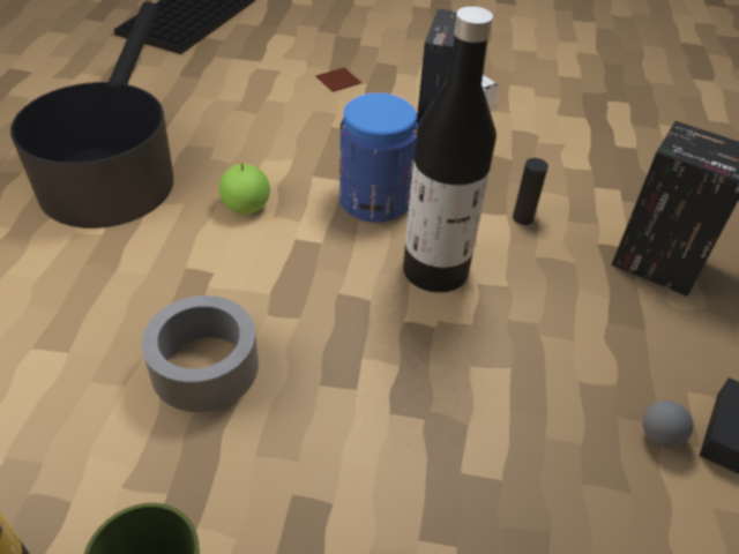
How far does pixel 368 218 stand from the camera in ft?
2.79

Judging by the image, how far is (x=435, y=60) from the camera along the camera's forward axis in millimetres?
792

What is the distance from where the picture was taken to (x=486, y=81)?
1.03 metres

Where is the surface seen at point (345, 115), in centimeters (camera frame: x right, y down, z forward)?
(-2.6, -17.9, 78.8)

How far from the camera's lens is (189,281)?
30.75 inches

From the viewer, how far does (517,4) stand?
130.6 cm

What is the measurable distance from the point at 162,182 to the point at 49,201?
128 millimetres

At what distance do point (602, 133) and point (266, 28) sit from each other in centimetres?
58.1

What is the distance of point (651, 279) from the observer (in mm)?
807

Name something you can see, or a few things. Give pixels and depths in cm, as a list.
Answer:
- cylinder (530,191): 83.2 cm
- box (681,208): 73.4 cm
- ball (667,424): 63.1 cm
- bottle (452,165): 66.1 cm

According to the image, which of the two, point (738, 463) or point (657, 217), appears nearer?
point (738, 463)

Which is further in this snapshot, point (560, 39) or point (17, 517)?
point (560, 39)

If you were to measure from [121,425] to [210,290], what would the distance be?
18.1cm

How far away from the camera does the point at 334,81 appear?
3.555 feet

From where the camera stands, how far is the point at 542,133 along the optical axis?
39.86 inches

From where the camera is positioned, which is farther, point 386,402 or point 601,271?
point 601,271

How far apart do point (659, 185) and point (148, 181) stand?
56.6cm

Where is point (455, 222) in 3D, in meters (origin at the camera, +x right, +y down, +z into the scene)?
(0.086, -0.055, 0.711)
